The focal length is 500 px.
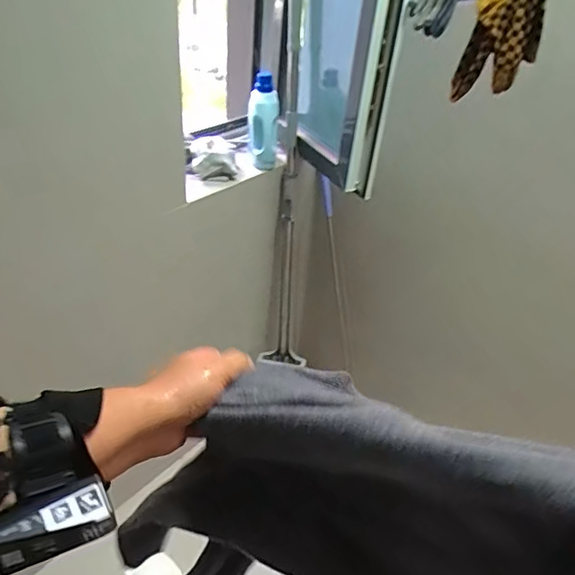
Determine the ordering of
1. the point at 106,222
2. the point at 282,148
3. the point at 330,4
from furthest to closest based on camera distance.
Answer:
the point at 282,148 → the point at 330,4 → the point at 106,222

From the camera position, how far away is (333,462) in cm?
33.5

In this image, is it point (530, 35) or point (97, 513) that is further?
point (530, 35)

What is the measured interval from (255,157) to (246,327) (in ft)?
1.875

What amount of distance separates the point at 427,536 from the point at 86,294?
3.631 ft

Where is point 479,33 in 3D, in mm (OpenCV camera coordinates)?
(306, -408, 851)

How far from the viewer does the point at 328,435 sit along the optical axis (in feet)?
1.061

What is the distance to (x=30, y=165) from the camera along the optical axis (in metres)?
0.744

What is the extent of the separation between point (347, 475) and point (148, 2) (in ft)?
1.818

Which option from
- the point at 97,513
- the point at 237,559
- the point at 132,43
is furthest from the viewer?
the point at 132,43

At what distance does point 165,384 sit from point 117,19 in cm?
36.8

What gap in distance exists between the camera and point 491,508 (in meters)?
0.276

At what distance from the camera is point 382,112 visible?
3.448 ft

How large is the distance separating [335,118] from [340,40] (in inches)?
7.70

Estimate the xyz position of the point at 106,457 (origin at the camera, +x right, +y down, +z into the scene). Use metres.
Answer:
(-0.128, 0.120, 0.344)

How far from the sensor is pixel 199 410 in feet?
1.289

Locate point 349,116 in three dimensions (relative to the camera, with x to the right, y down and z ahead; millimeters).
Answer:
(131, -367, 1109)

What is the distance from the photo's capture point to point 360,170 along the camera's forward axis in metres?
1.125

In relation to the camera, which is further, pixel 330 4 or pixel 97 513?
pixel 330 4

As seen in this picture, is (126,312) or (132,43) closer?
(132,43)

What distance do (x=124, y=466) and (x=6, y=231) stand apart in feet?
2.326

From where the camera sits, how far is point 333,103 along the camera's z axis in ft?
4.407

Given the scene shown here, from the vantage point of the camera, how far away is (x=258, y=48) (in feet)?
4.529
